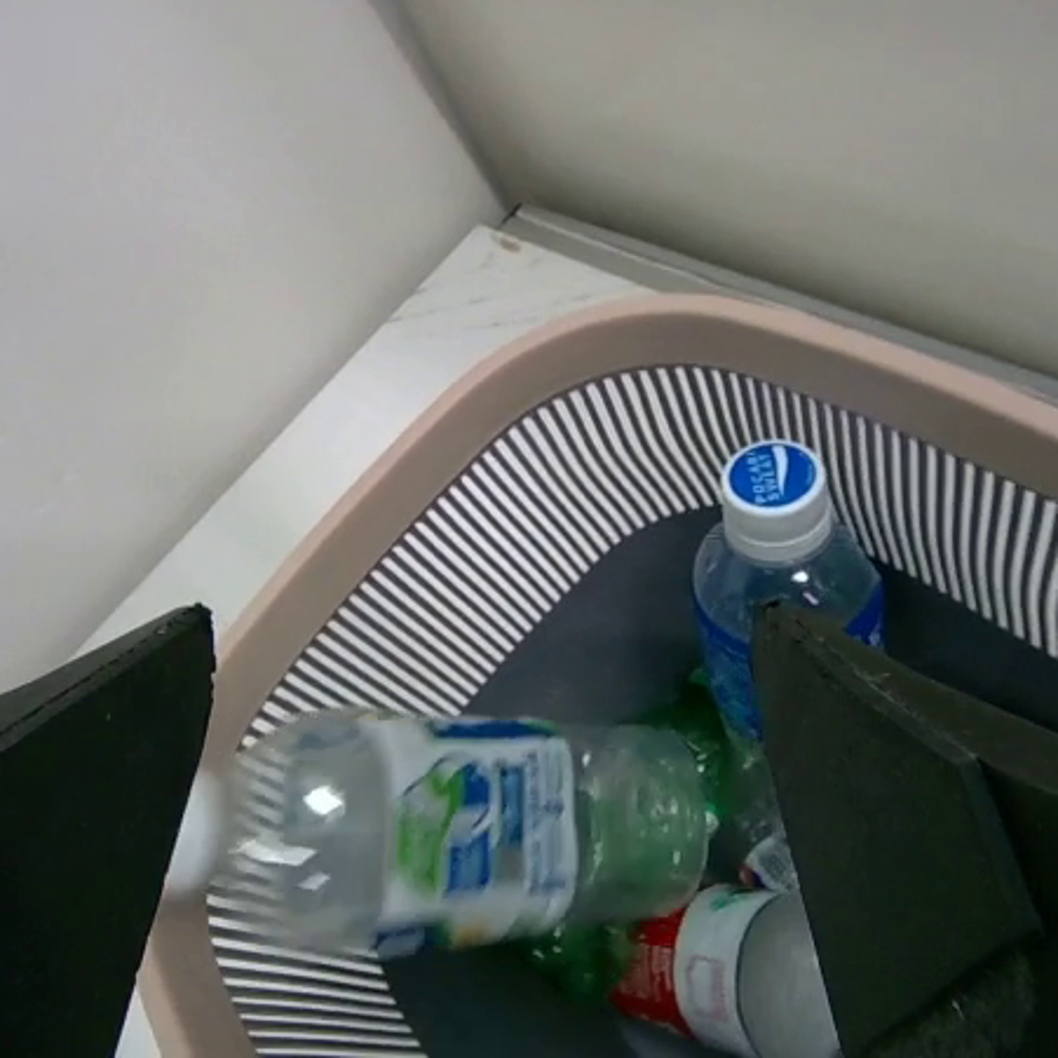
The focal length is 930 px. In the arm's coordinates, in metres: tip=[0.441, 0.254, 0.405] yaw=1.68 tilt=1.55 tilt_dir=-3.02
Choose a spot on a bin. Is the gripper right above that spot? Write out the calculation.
Bin: at (500, 571)
Where the gripper would land: (785, 957)
Offset right in the image: about -0.061 m
Offset up in the image: about 0.115 m
Image right, in the arm's axes = (cos(yaw), sin(yaw)) = (cos(1.68), sin(1.68)) = (-0.109, 0.994)
Image up, in the arm's axes = (-sin(yaw), cos(yaw)) = (-0.994, -0.109)
Move = offset right * image right + offset up * image up = -0.061 * (-0.109, 0.994) + 0.115 * (-0.994, -0.109) = (-0.108, -0.073) m
Target = tip + move = (0.441, 0.254) + (-0.108, -0.073) = (0.333, 0.181) m
Length of the move = sqrt((-0.108)^2 + (-0.073)^2) = 0.130 m
Lined up (within 0.02 m)? 0.130 >= 0.02, so no
